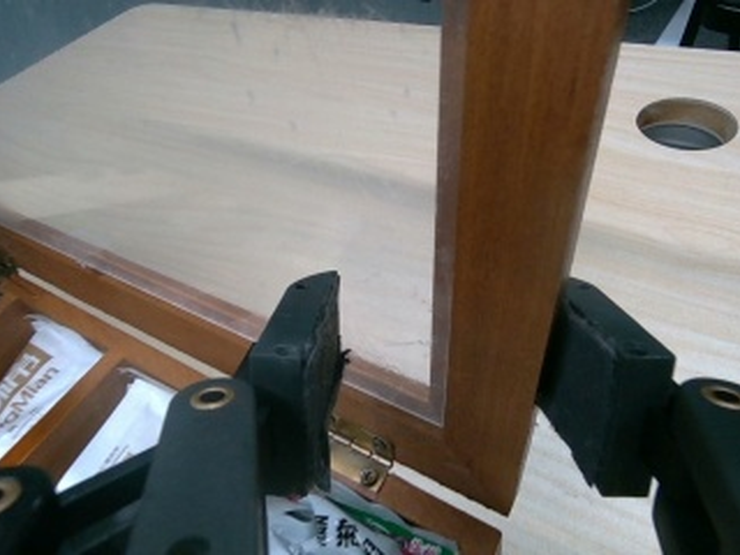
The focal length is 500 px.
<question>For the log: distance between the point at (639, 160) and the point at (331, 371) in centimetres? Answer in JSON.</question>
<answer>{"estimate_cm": 23.7}</answer>
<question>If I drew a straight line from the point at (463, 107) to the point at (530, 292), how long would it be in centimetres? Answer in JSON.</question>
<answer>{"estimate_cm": 2.8}</answer>
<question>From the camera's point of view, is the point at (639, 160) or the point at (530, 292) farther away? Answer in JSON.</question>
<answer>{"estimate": "point at (639, 160)"}</answer>
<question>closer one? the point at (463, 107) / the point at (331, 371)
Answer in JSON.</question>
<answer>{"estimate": "point at (463, 107)"}</answer>
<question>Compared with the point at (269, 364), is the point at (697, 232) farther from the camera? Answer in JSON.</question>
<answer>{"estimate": true}</answer>
